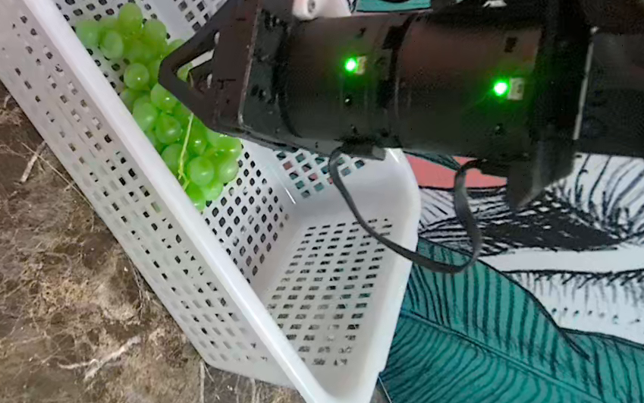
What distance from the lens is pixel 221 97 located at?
22.4 cm

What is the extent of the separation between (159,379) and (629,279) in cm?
38.6

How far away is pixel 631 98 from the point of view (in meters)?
0.168

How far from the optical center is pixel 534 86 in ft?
0.598

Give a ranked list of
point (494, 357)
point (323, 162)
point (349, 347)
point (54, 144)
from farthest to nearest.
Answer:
point (494, 357) > point (323, 162) > point (349, 347) > point (54, 144)

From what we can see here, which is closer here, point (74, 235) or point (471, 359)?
point (74, 235)

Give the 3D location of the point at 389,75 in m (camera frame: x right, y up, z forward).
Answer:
(0.022, 0.044, 0.204)

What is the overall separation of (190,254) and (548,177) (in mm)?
163

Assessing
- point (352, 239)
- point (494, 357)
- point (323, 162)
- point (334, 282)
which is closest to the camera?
point (334, 282)

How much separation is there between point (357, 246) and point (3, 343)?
0.276 metres

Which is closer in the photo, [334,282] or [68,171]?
[68,171]

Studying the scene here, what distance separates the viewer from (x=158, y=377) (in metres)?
0.317

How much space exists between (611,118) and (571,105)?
0.055 feet

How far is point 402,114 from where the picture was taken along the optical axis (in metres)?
0.206

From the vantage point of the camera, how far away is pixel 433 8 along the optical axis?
0.204 meters

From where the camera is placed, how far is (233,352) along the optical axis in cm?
31.7

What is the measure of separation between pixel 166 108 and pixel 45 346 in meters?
0.162

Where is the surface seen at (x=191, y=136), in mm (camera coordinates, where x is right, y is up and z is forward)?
(-90, 41, 337)

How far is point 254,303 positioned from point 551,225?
13.02 inches

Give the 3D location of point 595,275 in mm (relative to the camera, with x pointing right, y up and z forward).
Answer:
(213, -57, 504)

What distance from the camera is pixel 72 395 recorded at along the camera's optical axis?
0.264 m

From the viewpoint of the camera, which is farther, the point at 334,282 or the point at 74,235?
the point at 334,282

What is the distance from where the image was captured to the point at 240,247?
42.0cm
